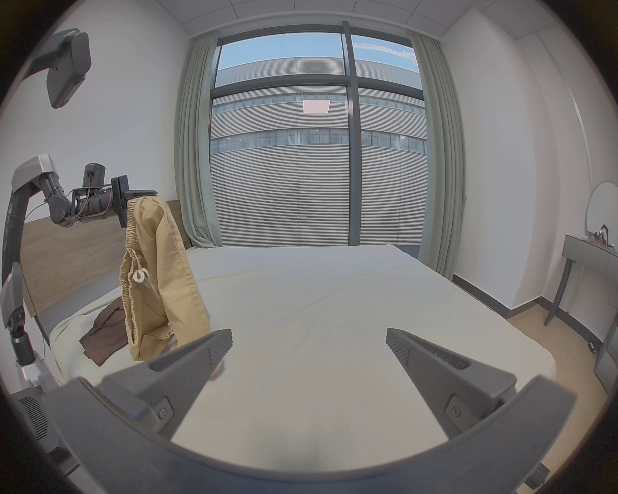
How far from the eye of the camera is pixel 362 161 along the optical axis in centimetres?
131.4

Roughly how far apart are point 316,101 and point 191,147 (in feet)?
4.015

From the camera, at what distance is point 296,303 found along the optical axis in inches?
24.96

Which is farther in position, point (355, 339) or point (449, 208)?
point (449, 208)

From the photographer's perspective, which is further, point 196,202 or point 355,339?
point 196,202

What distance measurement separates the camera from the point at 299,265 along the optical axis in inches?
39.93

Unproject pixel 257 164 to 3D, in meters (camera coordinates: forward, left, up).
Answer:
(1.403, 0.463, 0.770)

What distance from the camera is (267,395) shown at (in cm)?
28.6

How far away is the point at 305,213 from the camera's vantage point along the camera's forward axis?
1.538m

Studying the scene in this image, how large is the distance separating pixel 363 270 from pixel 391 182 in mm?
940

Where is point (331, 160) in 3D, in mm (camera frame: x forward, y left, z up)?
(1413, -216, 805)

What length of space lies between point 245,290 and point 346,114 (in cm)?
169.2

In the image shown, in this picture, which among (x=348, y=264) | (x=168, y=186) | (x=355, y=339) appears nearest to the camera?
(x=355, y=339)

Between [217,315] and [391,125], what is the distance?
6.177 ft

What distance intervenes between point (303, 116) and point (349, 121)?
0.428m

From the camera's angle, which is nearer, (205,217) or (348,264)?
(348,264)

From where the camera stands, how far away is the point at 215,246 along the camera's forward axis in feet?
4.871

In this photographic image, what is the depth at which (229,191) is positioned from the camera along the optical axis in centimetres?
145.6

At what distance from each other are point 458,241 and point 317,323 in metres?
1.632

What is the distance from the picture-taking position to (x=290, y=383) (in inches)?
12.53

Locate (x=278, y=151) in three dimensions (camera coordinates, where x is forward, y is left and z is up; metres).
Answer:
(1.381, 0.271, 0.873)

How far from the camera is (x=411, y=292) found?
66.1 cm

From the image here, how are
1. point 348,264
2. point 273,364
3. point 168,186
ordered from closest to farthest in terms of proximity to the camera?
point 273,364 → point 348,264 → point 168,186
